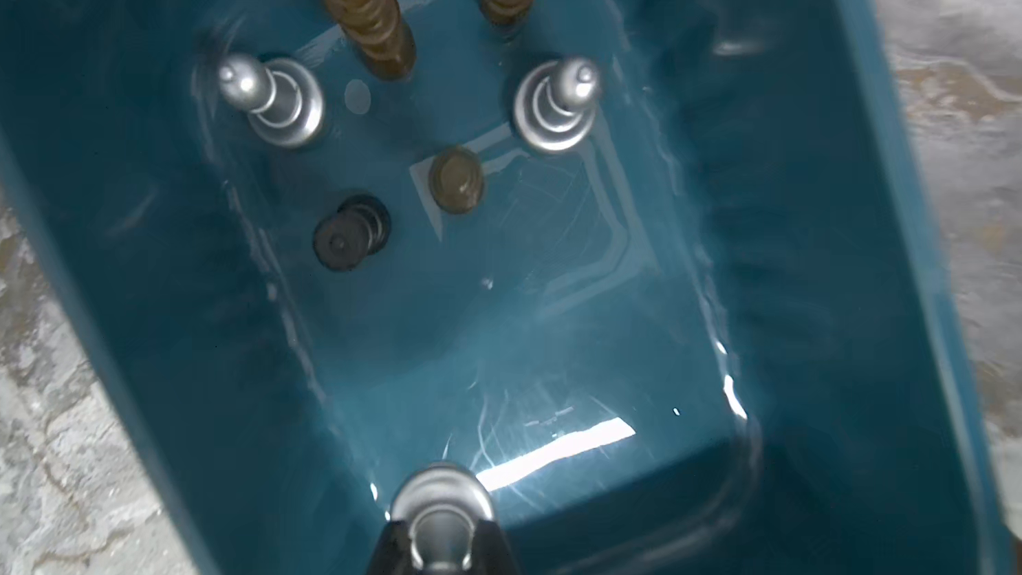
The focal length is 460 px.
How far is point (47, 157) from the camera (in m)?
0.100
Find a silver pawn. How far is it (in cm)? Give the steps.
Position in the image: (274, 91)
Edges: (237, 53), (314, 136)
Apparent span = √((314 − 237)² + (136 − 53)²) = 113 px
True span ≈ 3.2 cm
Depth = focal length × true span / apparent span = 460 × 3.2 / 113 = 13.0 cm
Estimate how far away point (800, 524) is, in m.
0.140
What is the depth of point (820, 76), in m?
0.090
